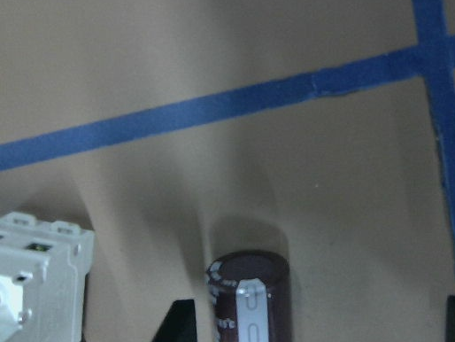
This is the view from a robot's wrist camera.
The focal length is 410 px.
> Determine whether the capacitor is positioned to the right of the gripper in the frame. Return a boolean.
False
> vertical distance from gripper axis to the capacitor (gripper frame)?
Move 1.8 cm up.
